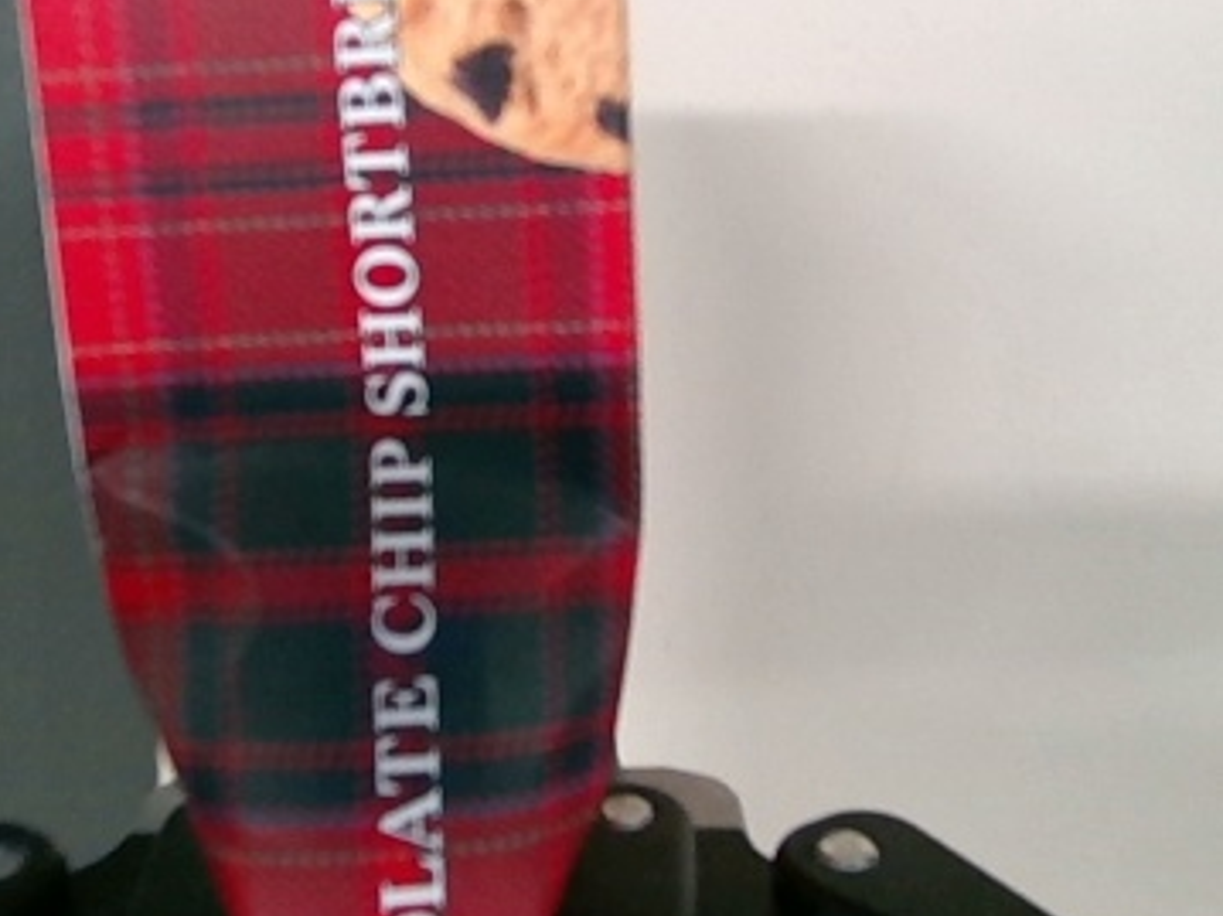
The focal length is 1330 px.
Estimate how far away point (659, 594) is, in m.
0.278
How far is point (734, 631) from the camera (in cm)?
28.0
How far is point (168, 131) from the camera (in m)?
0.078
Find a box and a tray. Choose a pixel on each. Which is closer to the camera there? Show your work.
Box: at (352, 393), depth ≈ 8.0 cm
Tray: at (1115, 355), depth ≈ 27.8 cm
Compare the depths: 8.0 < 27.8
Answer: box
